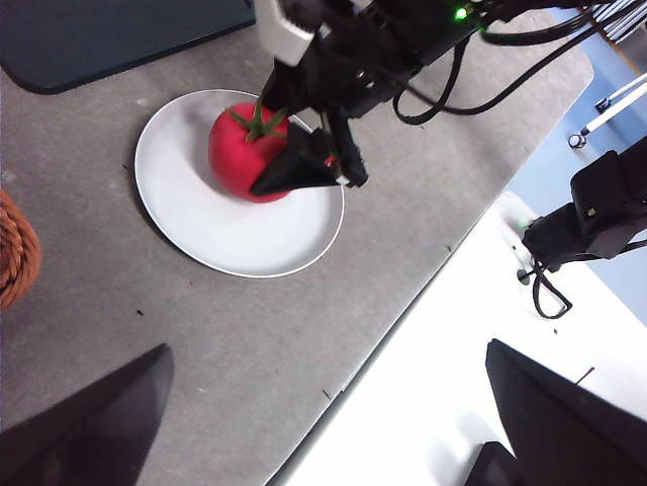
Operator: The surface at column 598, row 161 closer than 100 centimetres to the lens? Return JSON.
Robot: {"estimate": true}
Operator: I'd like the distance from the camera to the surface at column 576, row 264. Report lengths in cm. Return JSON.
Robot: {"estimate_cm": 60.1}
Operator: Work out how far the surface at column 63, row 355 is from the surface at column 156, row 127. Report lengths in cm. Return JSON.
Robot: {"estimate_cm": 19.6}
